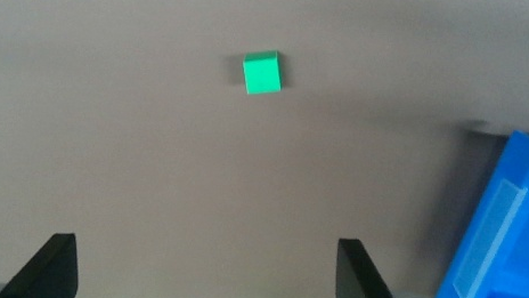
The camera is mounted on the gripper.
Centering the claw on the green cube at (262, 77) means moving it 3.8 centimeters right and 5.8 centimeters up.
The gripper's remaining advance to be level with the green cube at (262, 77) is 29.7 centimeters.
